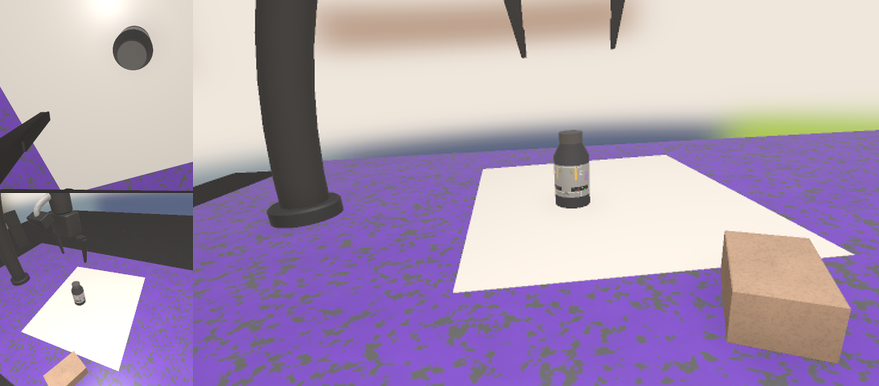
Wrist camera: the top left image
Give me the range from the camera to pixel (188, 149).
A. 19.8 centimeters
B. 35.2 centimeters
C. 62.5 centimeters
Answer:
B
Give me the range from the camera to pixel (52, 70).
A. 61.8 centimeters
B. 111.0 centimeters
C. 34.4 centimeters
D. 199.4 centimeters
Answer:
C
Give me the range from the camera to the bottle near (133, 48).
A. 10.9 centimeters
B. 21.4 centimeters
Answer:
B
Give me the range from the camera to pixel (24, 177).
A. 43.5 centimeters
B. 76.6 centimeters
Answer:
A
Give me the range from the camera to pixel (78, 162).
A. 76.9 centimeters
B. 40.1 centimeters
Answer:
B
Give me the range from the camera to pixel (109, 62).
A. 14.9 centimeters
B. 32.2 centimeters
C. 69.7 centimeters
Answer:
B
